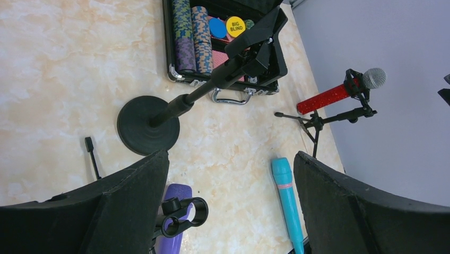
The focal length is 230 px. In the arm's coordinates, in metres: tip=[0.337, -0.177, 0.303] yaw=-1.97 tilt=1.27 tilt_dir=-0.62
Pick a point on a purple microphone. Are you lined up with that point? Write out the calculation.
Purple microphone: pixel (179, 190)
Spot straight below the gripper: (126, 186)
Error right in the picture ≈ 0.068 m
Error up in the picture ≈ -0.007 m
Picture right, in the arm's axes = (cos(yaw), sin(yaw)) = (cos(-1.97), sin(-1.97)) = (-0.389, -0.921)
Picture up, in the arm's axes = (-sin(yaw), cos(yaw)) = (0.921, -0.389)
Move = error right * picture right + error up * picture up = 0.068 * (-0.389, -0.921) + (-0.007) * (0.921, -0.389) = (-0.033, -0.060) m
New position = tip + move = (0.337, -0.177) + (-0.033, -0.060) = (0.304, -0.237) m
Length of the move = sqrt((-0.033)^2 + (-0.060)^2) = 0.068 m
Lined up (within 0.02 m)? 0.068 >= 0.02, so no
